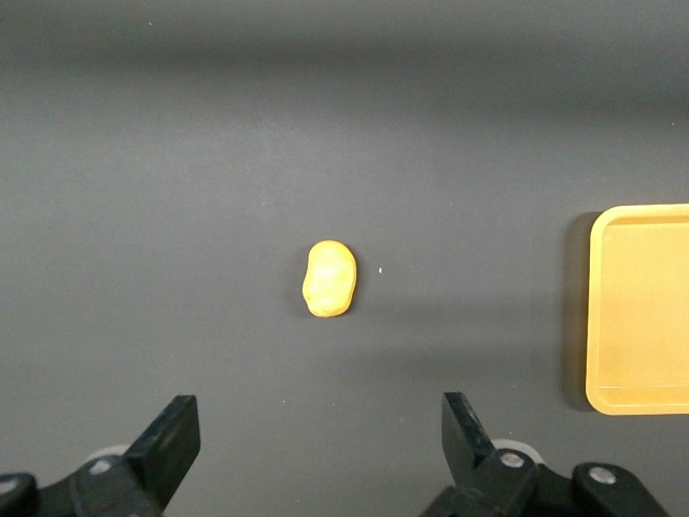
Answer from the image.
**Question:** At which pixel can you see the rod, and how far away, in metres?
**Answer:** not in frame

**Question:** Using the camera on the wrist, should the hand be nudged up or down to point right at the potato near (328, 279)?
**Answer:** up

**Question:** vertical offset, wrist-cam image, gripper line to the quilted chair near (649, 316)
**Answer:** not visible

